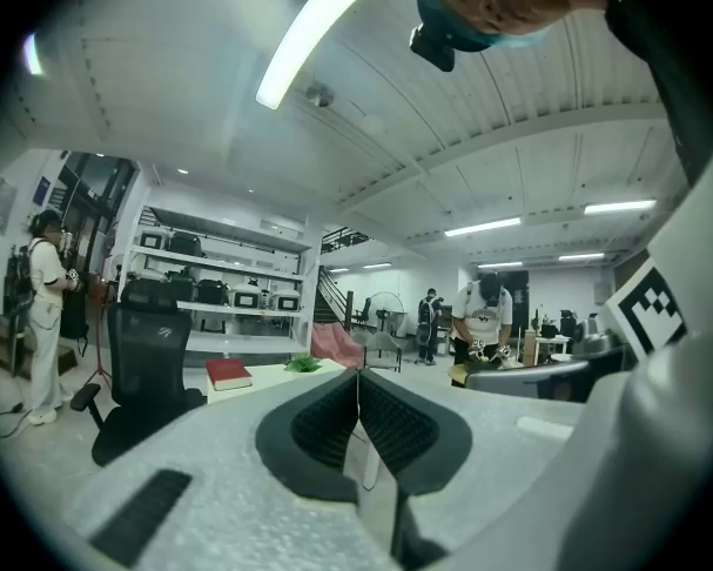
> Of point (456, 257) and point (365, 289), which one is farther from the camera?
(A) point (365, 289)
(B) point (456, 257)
(A)
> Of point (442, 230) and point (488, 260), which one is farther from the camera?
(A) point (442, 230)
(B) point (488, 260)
(B)
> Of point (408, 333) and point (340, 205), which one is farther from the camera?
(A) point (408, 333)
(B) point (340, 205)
(A)
